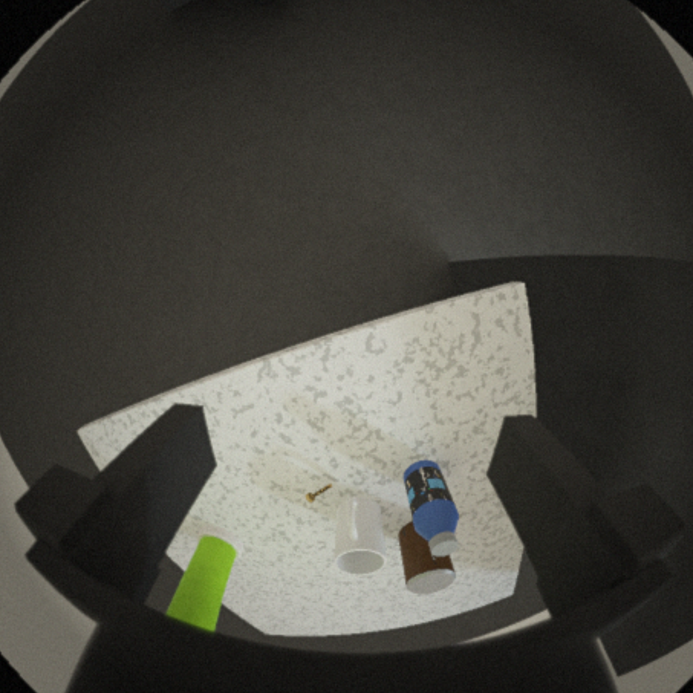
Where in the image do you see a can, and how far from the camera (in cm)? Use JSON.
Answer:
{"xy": [422, 563], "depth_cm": 29.7}

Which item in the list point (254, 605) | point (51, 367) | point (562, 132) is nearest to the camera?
point (254, 605)

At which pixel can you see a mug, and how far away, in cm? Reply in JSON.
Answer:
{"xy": [361, 540], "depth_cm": 29.2}

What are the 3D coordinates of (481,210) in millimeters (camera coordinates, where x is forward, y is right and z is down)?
(977, 538, -564)

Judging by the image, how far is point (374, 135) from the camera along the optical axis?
3.000 feet

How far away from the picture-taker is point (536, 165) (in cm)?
90.2

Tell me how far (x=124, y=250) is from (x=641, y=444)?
1.832 metres

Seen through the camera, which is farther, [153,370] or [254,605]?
[153,370]

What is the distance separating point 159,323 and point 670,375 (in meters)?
1.590

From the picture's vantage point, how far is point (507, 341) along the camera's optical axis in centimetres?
31.1

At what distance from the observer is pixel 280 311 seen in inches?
43.28

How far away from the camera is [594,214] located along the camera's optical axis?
36.64 inches

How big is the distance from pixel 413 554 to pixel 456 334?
1.025 feet

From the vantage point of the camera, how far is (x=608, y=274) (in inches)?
11.37

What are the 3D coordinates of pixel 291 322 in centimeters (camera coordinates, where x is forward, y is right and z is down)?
(110.9, -21.8, -9.8)

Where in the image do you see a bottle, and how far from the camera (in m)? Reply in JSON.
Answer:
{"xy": [432, 507], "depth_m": 0.269}

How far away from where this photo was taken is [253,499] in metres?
0.379

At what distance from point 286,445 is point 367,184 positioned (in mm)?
989

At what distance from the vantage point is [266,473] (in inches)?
14.35

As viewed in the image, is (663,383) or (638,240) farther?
(638,240)
